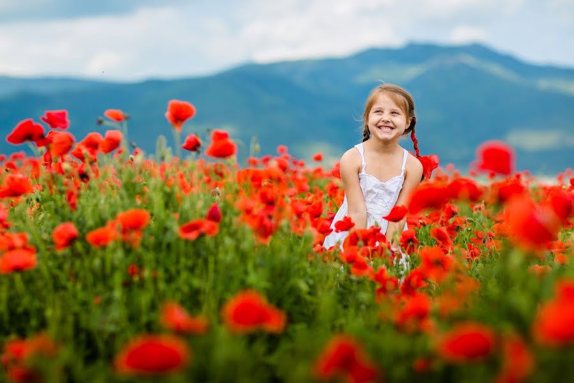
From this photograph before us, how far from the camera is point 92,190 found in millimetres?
3287

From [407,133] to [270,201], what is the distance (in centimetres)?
223

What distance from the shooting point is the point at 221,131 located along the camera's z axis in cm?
289

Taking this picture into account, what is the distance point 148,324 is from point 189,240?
42cm

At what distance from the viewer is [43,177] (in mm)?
3414

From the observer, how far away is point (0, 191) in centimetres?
296

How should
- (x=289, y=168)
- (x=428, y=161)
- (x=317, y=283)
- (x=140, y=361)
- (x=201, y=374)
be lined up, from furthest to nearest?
(x=289, y=168) → (x=428, y=161) → (x=317, y=283) → (x=201, y=374) → (x=140, y=361)

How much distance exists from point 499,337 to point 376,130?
2.69 meters

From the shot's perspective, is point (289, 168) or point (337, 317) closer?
point (337, 317)

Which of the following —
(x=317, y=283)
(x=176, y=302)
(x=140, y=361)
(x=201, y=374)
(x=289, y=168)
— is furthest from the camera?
(x=289, y=168)

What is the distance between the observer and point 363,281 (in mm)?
3006

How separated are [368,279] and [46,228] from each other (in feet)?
5.52

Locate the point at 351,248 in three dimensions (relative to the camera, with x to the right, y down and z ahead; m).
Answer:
(0.31, 0.27, 2.82)

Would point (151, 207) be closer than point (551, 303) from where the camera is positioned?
No

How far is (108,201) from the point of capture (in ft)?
9.56

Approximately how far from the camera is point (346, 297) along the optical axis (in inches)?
121

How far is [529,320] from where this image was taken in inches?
72.9

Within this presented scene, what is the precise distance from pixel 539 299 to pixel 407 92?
8.73 feet

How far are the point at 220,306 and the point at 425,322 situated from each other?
860 millimetres

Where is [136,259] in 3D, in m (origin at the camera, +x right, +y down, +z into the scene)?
(-0.67, 0.30, 2.61)

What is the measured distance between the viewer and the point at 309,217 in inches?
135

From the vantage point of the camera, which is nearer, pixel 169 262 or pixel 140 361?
pixel 140 361

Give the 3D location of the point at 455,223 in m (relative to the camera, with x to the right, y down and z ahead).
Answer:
(1.20, 0.23, 4.19)
